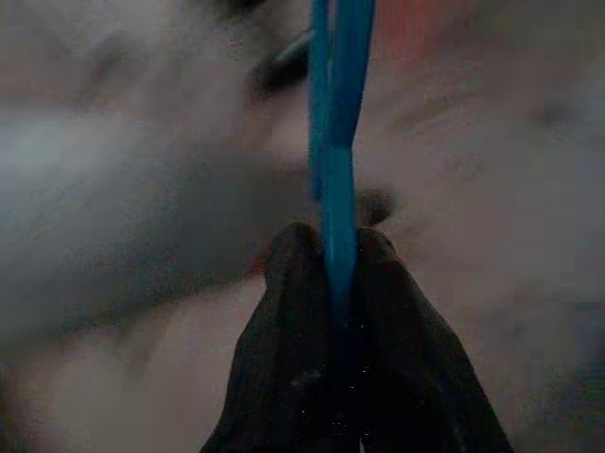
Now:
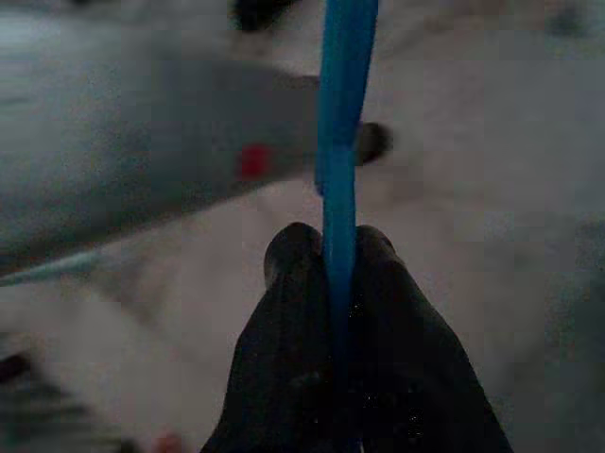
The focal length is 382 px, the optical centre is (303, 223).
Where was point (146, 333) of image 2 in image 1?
[131, 401]
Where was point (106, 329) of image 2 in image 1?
[90, 395]
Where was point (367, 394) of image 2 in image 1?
on the gripper
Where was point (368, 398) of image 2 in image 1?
on the gripper
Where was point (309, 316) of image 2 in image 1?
on the gripper
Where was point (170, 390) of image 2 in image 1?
out of view
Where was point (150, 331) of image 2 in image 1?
[136, 399]
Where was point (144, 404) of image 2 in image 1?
out of view
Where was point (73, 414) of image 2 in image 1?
out of view
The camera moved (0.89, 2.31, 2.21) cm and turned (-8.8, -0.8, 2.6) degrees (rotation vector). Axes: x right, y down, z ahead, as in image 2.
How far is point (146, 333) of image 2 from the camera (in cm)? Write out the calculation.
In image 1: (131, 401)
Lens distortion: small
With the camera's turn undone = (131, 401) rotated by (8.8, 0.8, -2.6) degrees = (153, 340)
Shift in x = 153 - 146 = 7 px, too small to triangulate
Depth by eye: about 84.8 cm
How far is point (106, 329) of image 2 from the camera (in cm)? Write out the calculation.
In image 1: (90, 395)
Lens distortion: small
With the camera's turn undone = (90, 395) rotated by (8.8, 0.8, -2.6) degrees = (115, 336)
Shift in x = 115 - 106 = 9 px, too small to triangulate
Depth by eye: about 86.4 cm
